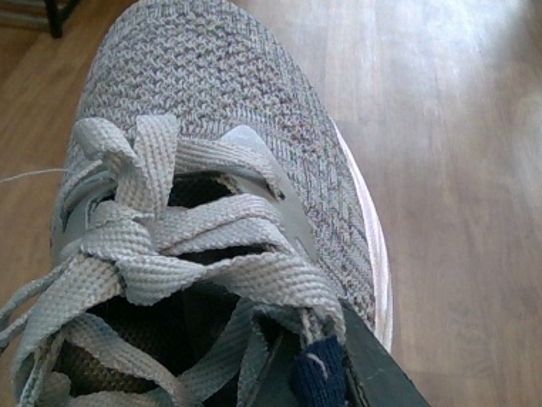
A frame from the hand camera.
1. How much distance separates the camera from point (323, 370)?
73 mm
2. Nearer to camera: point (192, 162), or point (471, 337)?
point (192, 162)
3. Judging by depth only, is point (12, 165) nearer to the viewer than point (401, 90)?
yes
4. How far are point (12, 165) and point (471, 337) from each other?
664 mm
